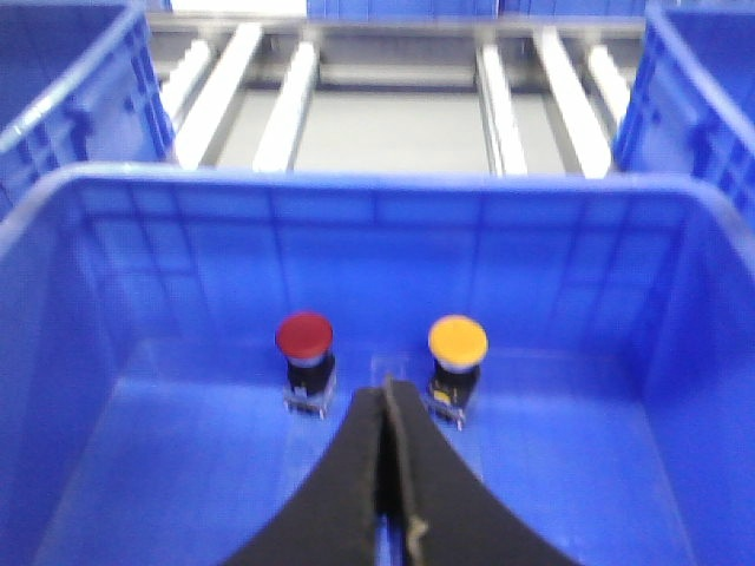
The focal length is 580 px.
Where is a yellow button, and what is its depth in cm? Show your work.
Location: (457, 341)
Opposite edges: (428, 340), (486, 340)
Apparent size = 486 − 428 = 58 px
True size ≈ 3.8 cm
Depth = focal length × true size ÷ apparent size = 580 × 3.8 ÷ 58 = 38.0 cm
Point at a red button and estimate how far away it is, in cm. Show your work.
Location: (304, 333)
Opposite edges: (276, 334), (332, 334)
Apparent size = 332 − 276 = 56 px
True size ≈ 3.7 cm
Depth = focal length × true size ÷ apparent size = 580 × 3.7 ÷ 56 = 38.3 cm
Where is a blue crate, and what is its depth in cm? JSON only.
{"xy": [79, 93], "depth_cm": 49.5}
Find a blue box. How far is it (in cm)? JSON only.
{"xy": [688, 123], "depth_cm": 48.1}
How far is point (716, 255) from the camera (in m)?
0.342
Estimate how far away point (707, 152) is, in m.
0.475
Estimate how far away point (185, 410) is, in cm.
43.4
